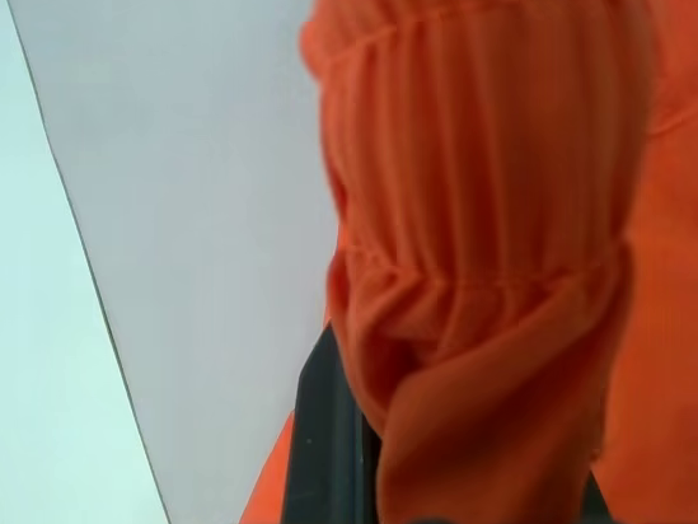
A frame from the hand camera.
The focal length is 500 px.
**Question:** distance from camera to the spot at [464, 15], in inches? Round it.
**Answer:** 2

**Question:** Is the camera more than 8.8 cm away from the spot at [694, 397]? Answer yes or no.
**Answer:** yes

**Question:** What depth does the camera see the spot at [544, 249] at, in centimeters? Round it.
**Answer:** 6

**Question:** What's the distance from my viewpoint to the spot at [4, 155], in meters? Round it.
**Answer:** 0.33

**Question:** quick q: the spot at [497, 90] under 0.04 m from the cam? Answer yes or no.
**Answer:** no

